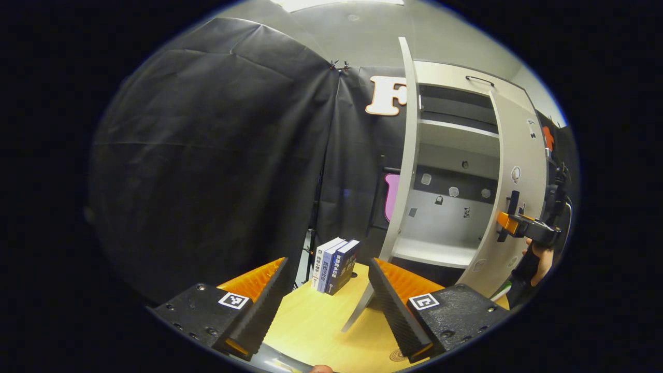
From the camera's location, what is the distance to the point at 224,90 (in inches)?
11.87

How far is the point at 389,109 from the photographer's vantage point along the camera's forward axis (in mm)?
681

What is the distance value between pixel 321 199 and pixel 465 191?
67.5 cm

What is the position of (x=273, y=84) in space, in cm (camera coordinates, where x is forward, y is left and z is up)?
(43.4, 19.7, 40.6)

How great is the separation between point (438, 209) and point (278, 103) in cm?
77.9

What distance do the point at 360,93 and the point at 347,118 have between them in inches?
7.79

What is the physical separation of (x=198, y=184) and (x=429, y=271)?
36.66 inches

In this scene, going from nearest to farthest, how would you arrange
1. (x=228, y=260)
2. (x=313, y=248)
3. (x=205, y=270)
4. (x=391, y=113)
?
(x=205, y=270) → (x=228, y=260) → (x=391, y=113) → (x=313, y=248)

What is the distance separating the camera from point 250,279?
91 mm

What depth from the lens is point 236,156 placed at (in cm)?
42.4

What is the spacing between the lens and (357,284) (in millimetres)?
704

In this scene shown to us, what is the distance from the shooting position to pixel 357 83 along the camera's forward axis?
75.5 centimetres

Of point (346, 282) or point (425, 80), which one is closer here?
point (425, 80)

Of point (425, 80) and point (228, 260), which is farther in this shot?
point (228, 260)

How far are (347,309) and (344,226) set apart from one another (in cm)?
48.6

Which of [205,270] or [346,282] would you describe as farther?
[346,282]

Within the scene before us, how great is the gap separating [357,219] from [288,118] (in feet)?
2.034

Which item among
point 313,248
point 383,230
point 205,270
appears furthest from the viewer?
point 313,248

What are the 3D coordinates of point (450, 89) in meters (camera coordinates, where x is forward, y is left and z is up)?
(0.318, -0.374, 0.352)

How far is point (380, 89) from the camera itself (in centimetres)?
68.9

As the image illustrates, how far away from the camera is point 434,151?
23.22 inches

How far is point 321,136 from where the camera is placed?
0.729m

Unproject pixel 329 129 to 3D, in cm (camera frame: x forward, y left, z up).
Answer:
(76.1, 0.9, 33.3)
